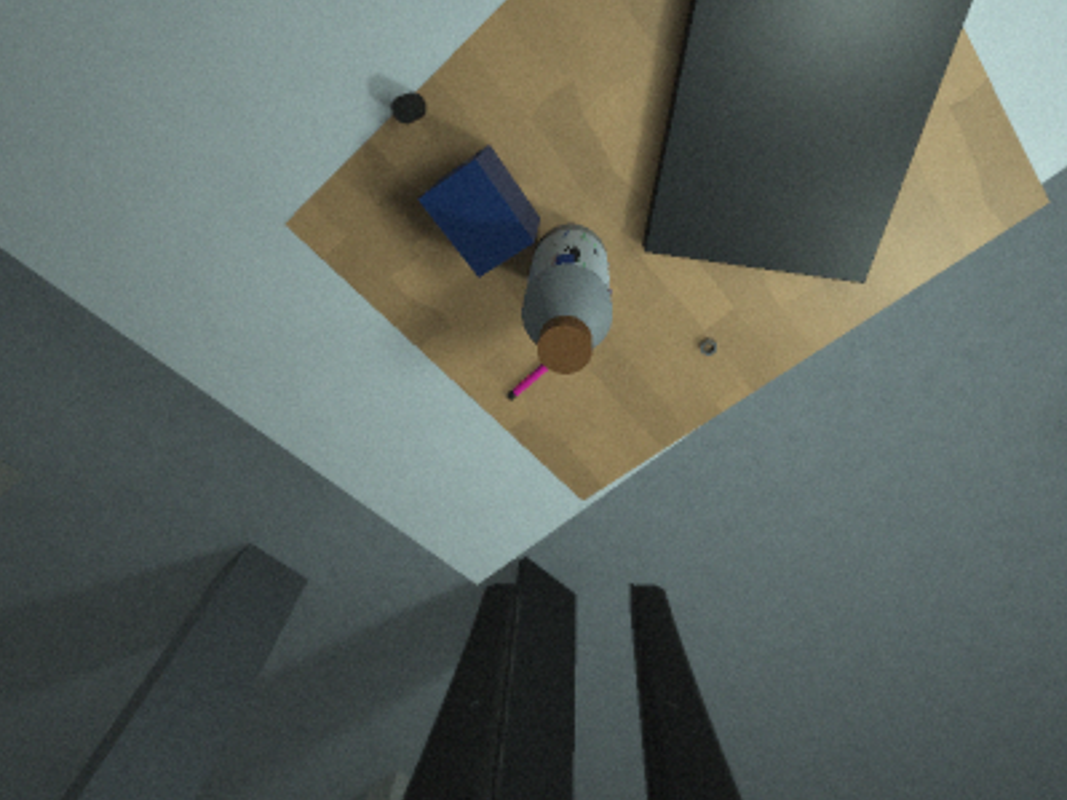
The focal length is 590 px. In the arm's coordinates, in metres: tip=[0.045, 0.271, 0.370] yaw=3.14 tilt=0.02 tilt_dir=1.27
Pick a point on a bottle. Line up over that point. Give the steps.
Bottle: pixel (568, 298)
Where the gripper would land: (582, 179)
Error right in the picture ≈ -0.007 m
Error up in the picture ≈ -0.042 m
Picture right, in the arm's axes = (cos(yaw), sin(yaw)) = (cos(3.14), sin(3.14)) = (-1.000, 0.002)
Picture up, in the arm's axes = (-sin(yaw), cos(yaw)) = (-0.002, -1.000)
Move = error right * picture right + error up * picture up = -0.007 * (-1.000, 0.002) + (-0.042) * (-0.002, -1.000) = (0.007, 0.042) m
New position = tip + move = (0.045, 0.271) + (0.007, 0.042) = (0.052, 0.313) m
Length of the move = sqrt(0.007^2 + 0.042^2) = 0.043 m
Lined up before moving (within 0.02 m)? 0.043 >= 0.02, so no
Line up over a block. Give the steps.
Block: pixel (482, 212)
Where the gripper would land: (582, 179)
Error right in the picture ≈ -0.063 m
Error up in the picture ≈ -0.010 m
Picture right, in the arm's axes = (cos(yaw), sin(yaw)) = (cos(3.14), sin(3.14)) = (-1.000, 0.002)
Picture up, in the arm's axes = (-sin(yaw), cos(yaw)) = (-0.002, -1.000)
Move = error right * picture right + error up * picture up = -0.063 * (-1.000, 0.002) + (-0.010) * (-0.002, -1.000) = (0.063, 0.010) m
New position = tip + move = (0.045, 0.271) + (0.063, 0.010) = (0.108, 0.281) m
Length of the move = sqrt(0.063^2 + 0.010^2) = 0.064 m
Lined up before moving (within 0.02 m)? 0.064 >= 0.02, so no
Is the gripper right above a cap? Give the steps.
Cap: pixel (407, 108)
Where the gripper would land: (582, 179)
Error right in the picture ≈ -0.114 m
Error up in the picture ≈ 0.049 m
Picture right, in the arm's axes = (cos(yaw), sin(yaw)) = (cos(3.14), sin(3.14)) = (-1.000, 0.002)
Picture up, in the arm's axes = (-sin(yaw), cos(yaw)) = (-0.002, -1.000)
Move = error right * picture right + error up * picture up = -0.114 * (-1.000, 0.002) + 0.049 * (-0.002, -1.000) = (0.114, -0.049) m
New position = tip + move = (0.045, 0.271) + (0.114, -0.049) = (0.159, 0.222) m
Length of the move = sqrt(0.114^2 + (-0.049)^2) = 0.124 m
Lined up (within 0.02 m)? 0.124 >= 0.02, so no
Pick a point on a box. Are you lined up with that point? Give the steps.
Box: pixel (814, 54)
Where the gripper would land: (582, 179)
Error right in the picture ≈ 0.145 m
Error up in the picture ≈ 0.083 m
Picture right, in the arm's axes = (cos(yaw), sin(yaw)) = (cos(3.14), sin(3.14)) = (-1.000, 0.002)
Picture up, in the arm's axes = (-sin(yaw), cos(yaw)) = (-0.002, -1.000)
Move = error right * picture right + error up * picture up = 0.145 * (-1.000, 0.002) + 0.083 * (-0.002, -1.000) = (-0.145, -0.083) m
New position = tip + move = (0.045, 0.271) + (-0.145, -0.083) = (-0.100, 0.188) m
Length of the move = sqrt((-0.145)^2 + (-0.083)^2) = 0.167 m
Lined up (within 0.02 m)? 0.167 >= 0.02, so no
